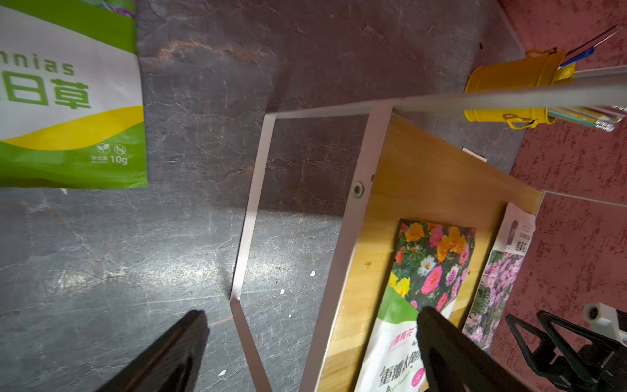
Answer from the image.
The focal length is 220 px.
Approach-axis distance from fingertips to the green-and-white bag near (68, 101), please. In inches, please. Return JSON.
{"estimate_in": 3.8}
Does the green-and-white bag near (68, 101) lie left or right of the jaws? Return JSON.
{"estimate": "left"}
